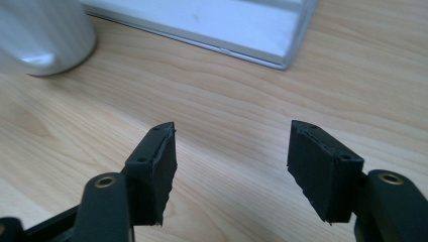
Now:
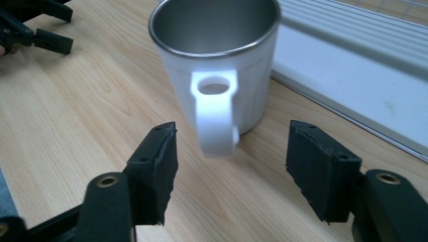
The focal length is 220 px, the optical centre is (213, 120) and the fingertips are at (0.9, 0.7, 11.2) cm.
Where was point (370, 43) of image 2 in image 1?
out of view
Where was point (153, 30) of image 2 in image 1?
out of view
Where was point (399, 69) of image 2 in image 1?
out of view
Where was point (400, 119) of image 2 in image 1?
[201, 23]
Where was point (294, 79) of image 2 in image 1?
[115, 11]
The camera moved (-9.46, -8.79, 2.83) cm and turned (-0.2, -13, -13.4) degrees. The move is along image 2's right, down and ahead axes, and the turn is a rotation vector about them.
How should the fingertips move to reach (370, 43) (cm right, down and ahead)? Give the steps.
Match in image 1: out of view, so can't triangulate
Depth by eye ≈ 23.2 cm
Right of the camera ≈ 16.8 cm
Down from the camera ≈ -8.2 cm
Offset = (right, down, depth) − fingertips = (16.8, -8.2, 23.2) − (0.9, 0.7, 11.2) = (15.9, -8.9, 12.0) cm
Between the fingers? no
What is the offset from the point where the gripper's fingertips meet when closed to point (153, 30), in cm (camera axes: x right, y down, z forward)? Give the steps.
Match in image 1: out of view, so can't triangulate
Depth by eye ≈ 14.1 cm
Right of the camera = (x − centre x) × depth ÷ focal length = (153 − 213) × 14.1 ÷ 220 = -3.8 cm
Down from the camera = (y − centre y) × depth ÷ focal length = (30 − 120) × 14.1 ÷ 220 = -5.8 cm
Offset = (right, down, depth) − fingertips = (-3.8, -5.8, 14.1) − (0.9, 0.7, 11.2) = (-4.7, -6.5, 2.9) cm
Between the fingers? no
